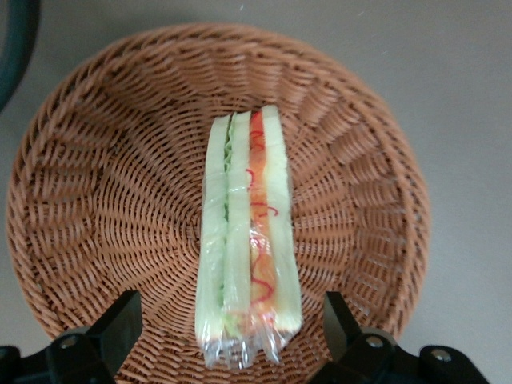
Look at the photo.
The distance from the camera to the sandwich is 6 inches.
